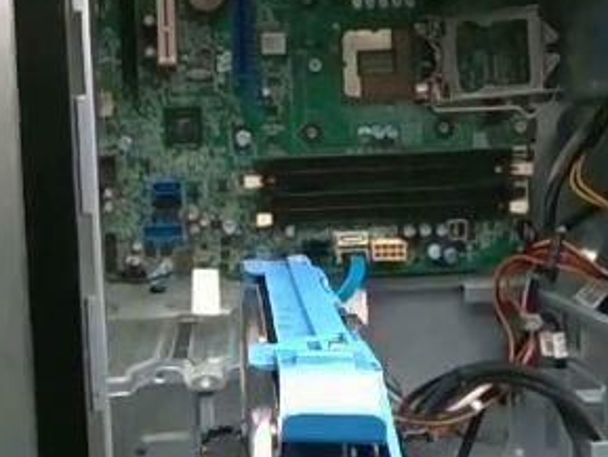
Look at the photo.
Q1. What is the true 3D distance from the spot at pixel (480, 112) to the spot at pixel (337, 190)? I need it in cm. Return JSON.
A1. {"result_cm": 9.2}

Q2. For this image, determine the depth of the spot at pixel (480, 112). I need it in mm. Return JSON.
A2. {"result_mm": 472}

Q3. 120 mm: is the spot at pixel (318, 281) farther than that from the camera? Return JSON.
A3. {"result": true}

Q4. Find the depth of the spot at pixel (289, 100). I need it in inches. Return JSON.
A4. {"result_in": 18.4}

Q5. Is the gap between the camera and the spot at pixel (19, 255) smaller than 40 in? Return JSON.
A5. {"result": true}

